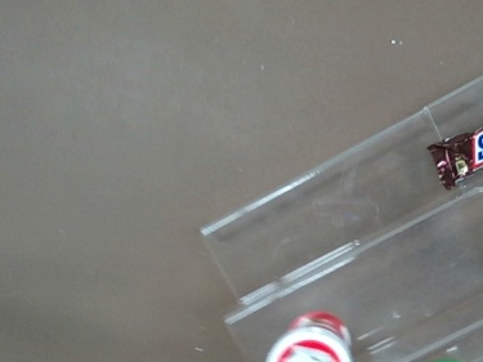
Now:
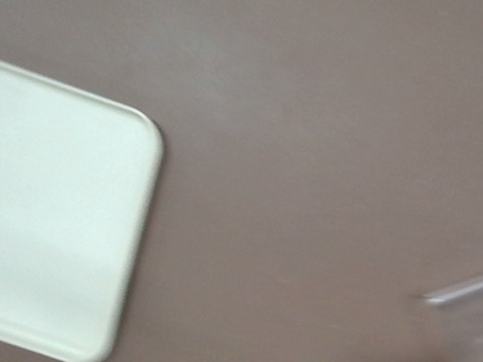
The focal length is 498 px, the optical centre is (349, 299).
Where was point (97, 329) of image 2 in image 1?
out of view
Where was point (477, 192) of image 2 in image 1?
[234, 113]
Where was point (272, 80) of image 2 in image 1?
[5, 29]
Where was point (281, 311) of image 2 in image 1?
[64, 266]
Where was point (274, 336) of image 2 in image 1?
[63, 294]
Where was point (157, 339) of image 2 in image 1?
out of view
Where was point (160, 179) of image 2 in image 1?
out of view
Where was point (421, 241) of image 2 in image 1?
[189, 172]
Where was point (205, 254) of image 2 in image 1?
out of view
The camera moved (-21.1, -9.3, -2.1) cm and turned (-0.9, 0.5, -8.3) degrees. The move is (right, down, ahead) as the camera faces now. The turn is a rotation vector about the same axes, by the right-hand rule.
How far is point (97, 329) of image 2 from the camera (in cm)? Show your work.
Same point in image 1: out of view, so can't triangulate
Depth by eye ≈ 51.5 cm
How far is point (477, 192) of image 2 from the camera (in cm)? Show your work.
Same point in image 1: (234, 113)
Lens distortion: small
Corrected for the turn = (234, 113) rotated by (0.9, -0.5, 8.3) degrees = (258, 89)
Shift in x = 258 − 477 = -219 px
Pixels from centre = 258 − 349 = -91 px
Depth = (focal length × move right − pixels from centre × move ahead) / shift = (498 × (-21.1) − (-91) × (-2.1)) / (-219) = (-10507.8 − 191.1) / (-219) = -10698.9 / (-219) = 48.9 cm
